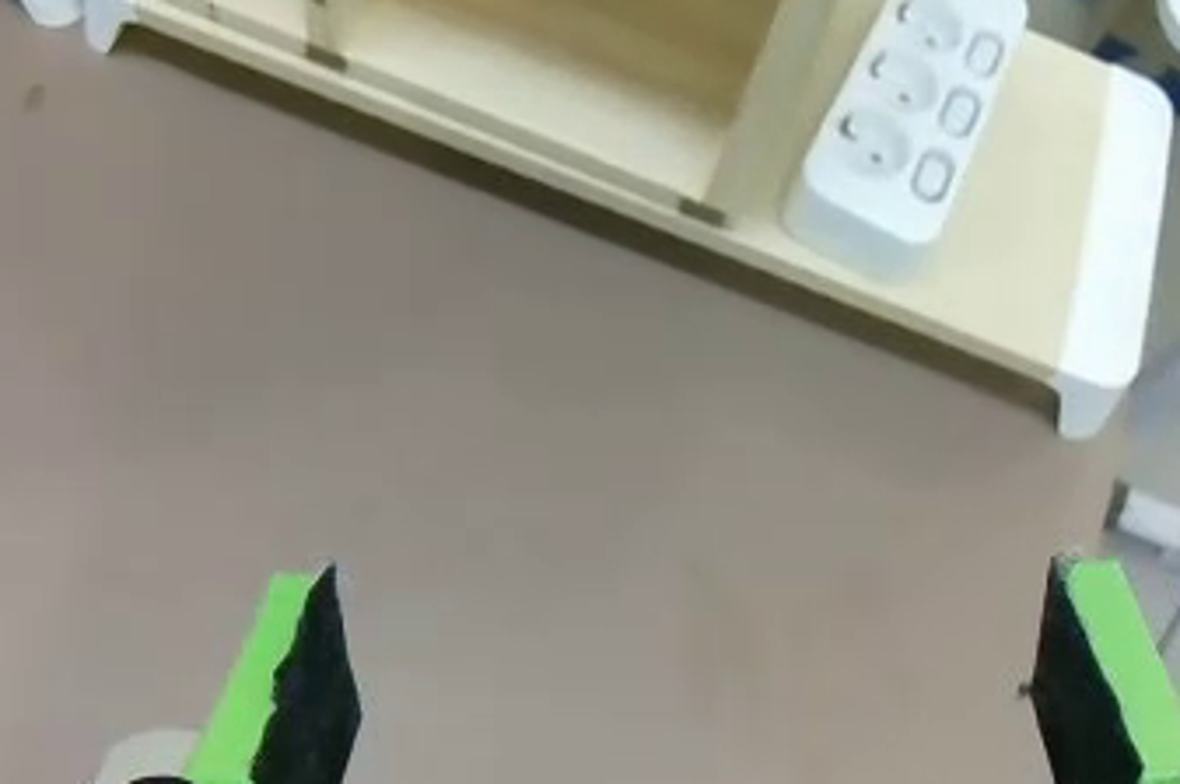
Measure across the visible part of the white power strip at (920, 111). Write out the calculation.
Actual size ≈ 7.0 cm
Edge pixels: (847, 75), (978, 140)
Apparent size = √((978 − 847)² + (140 − 75)²) = 146 px
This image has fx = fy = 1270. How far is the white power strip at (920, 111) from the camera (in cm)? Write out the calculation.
Depth = focal length × actual size ÷ apparent size = 1270 × 7.0 ÷ 146 = 60.9 cm
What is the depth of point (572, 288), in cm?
60.9
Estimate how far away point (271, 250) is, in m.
0.590
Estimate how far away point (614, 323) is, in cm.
60.4
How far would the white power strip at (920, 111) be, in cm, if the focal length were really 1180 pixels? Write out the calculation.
Depth = focal length × actual size ÷ apparent size = 1180 × 7.0 ÷ 146 = 56.6 cm
